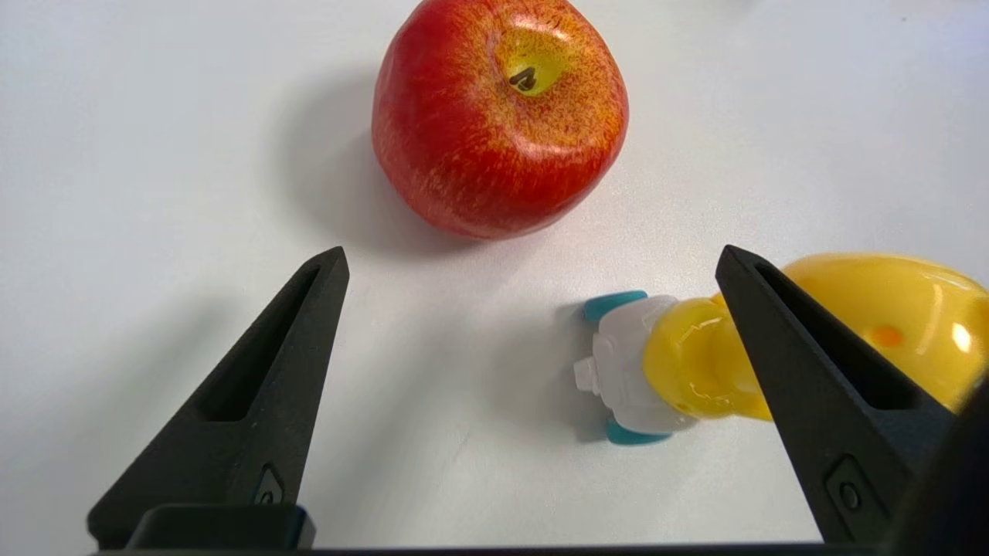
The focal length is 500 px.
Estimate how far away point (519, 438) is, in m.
0.191
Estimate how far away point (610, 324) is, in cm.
18.3
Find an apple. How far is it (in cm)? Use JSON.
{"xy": [499, 116], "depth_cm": 13.5}
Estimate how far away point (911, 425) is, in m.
0.072
